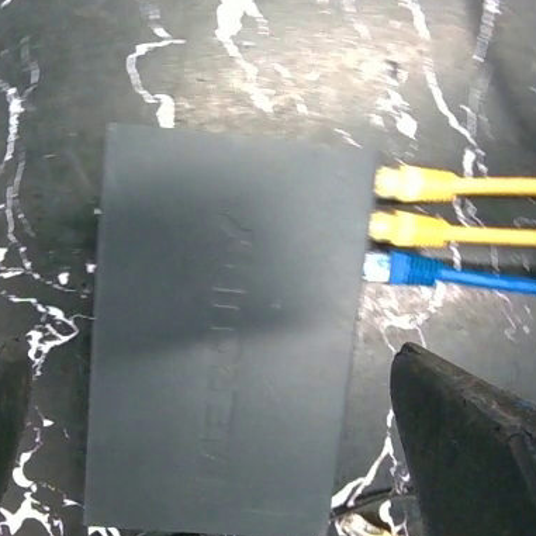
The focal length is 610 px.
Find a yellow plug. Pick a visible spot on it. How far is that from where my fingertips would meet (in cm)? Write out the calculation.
Where the fingertips would meet: at (208, 352), depth: about 14.9 cm
Yellow plug: at (405, 183), depth: about 23.0 cm
Ahead = object depth - fingertip depth = 23.0 - 14.9 = 8.1 cm
Right of the fingertips: about 7.3 cm
Down from the fingertips: about -5.4 cm
Straight-line distance = sqrt(ahead^2 + right^2 + down^2) = sqrt(8.1^2 + 7.3^2 + (-5.4)^2) = 12.2 cm
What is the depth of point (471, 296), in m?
0.258
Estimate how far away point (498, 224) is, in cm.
25.2
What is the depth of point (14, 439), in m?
0.140
